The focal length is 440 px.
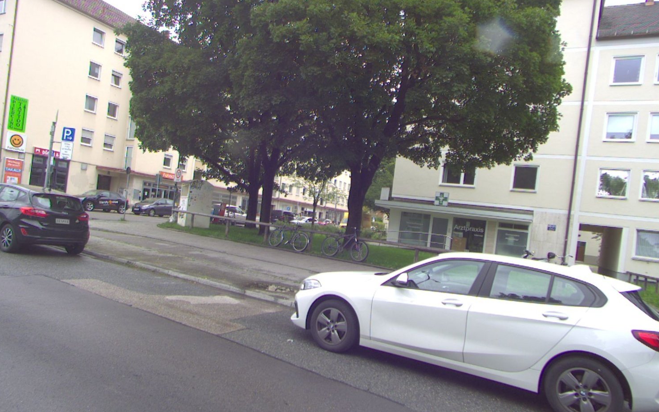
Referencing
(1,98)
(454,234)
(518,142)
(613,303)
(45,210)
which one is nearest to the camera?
(613,303)

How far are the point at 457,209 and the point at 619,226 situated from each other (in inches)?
324

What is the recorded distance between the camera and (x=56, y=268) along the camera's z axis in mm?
8104

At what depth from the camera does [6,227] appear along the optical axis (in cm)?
911

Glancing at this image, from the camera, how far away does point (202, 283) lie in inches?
349

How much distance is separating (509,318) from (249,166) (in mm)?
21378

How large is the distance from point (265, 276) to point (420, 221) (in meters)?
19.8

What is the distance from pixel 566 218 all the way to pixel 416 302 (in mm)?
23475

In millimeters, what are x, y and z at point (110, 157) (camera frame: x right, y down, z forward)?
(-19457, -4170, 38161)

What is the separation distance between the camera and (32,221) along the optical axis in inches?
356

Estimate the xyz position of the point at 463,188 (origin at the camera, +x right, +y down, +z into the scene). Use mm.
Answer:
(8213, -1037, 27617)

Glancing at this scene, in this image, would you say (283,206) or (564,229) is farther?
(283,206)

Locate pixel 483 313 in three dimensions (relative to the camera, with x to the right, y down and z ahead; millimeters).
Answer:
(1611, 1087, 4684)

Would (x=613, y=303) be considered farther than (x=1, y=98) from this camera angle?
No

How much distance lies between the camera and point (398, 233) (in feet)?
95.7

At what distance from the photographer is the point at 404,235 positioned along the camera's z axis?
29.1m

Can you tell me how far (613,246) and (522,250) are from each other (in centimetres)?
579

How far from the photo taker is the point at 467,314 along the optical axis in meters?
4.73

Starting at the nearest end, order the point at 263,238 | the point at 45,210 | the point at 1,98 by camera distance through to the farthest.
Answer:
the point at 45,210, the point at 263,238, the point at 1,98

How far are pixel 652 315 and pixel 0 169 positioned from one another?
37.5 m

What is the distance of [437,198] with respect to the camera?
27.7 metres

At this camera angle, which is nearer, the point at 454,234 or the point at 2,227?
the point at 2,227

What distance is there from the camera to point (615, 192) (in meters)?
24.3
